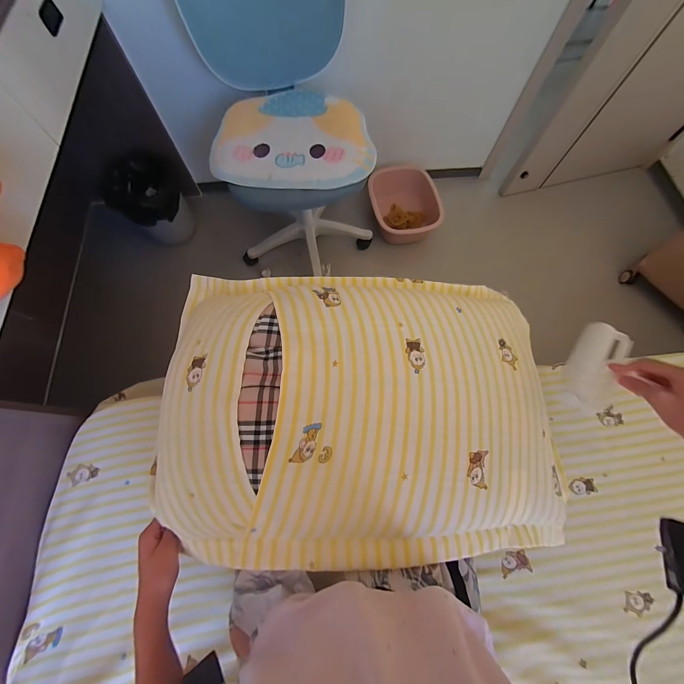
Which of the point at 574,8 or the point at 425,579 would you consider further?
the point at 574,8

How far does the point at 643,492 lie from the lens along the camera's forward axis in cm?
51.2

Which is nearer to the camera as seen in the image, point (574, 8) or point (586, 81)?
point (574, 8)

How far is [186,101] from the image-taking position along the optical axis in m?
1.061

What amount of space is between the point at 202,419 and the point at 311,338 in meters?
0.185

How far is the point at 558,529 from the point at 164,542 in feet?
1.988

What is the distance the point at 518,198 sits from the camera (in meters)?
1.344

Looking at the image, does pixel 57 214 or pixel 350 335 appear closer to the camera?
pixel 350 335

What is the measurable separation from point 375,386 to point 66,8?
103.3 cm

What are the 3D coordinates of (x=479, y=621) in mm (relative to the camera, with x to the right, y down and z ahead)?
(163, 332, 345)

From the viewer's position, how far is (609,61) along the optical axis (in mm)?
909

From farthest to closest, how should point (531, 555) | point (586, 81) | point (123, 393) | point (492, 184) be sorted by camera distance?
1. point (492, 184)
2. point (586, 81)
3. point (123, 393)
4. point (531, 555)

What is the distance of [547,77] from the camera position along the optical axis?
39.58 inches

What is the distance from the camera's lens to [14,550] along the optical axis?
0.447m

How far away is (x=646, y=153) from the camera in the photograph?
145.8cm

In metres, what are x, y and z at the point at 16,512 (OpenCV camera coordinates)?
(-0.511, 0.268, 0.456)

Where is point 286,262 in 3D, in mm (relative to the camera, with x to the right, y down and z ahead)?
(-245, -347, 1274)

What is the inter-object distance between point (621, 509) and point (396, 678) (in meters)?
0.547

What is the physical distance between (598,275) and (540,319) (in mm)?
322

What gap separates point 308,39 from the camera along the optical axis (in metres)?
0.838

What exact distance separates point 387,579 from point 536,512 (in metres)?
0.243

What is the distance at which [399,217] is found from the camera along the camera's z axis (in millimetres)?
1261

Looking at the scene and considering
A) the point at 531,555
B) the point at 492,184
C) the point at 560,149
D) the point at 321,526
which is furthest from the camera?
the point at 492,184
